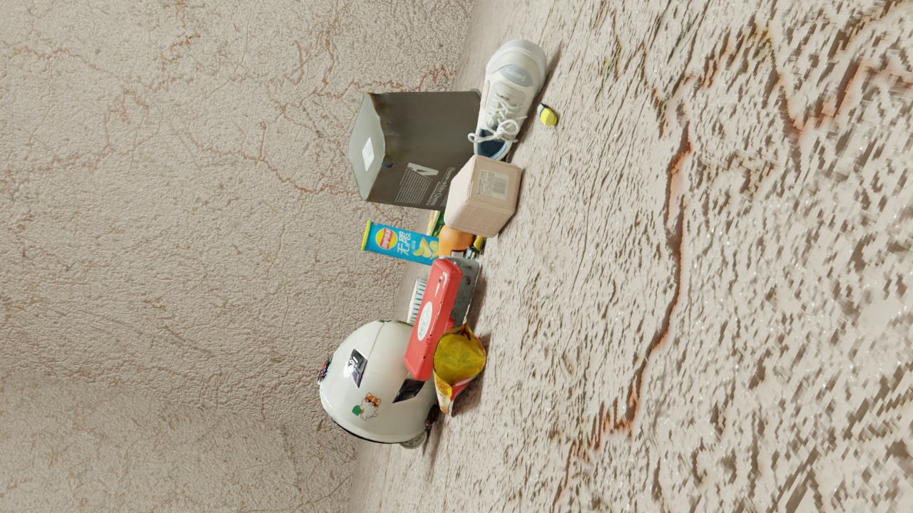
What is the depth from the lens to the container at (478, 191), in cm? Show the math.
Edge pixels: (491, 158), (471, 234)
Actual size parallel to the image plane ~ 11.8 cm
Size in the image = sqrt((491 - 471)**2 + (234 - 158)**2) = 79 px
Focal length ~ 650 px
Distance from the camera = focal length * actual size / size in the image = 650 * 11.8 / 79 = 97.1 cm
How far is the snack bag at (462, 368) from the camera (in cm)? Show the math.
Edge pixels: (482, 344), (438, 405)
Actual size parallel to the image plane ~ 11.3 cm
Size in the image = sqrt((482 - 438)**2 + (405 - 344)**2) = 75 px
Distance from the camera = focal length * actual size / size in the image = 650 * 11.3 / 75 = 97.9 cm
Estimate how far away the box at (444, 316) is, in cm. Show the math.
Edge pixels: (460, 257), (421, 381)
Actual size parallel to the image plane ~ 21.7 cm
Size in the image = sqrt((460 - 421)**2 + (381 - 257)**2) = 130 px
Distance from the camera = focal length * actual size / size in the image = 650 * 21.7 / 130 = 108.5 cm
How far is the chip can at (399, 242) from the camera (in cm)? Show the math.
Edge pixels: (364, 234), (438, 252)
Actual size parallel to the image plane ~ 17.4 cm
Size in the image = sqrt((438 - 364)**2 + (252 - 234)**2) = 76 px
Distance from the camera = focal length * actual size / size in the image = 650 * 17.4 / 76 = 148.8 cm
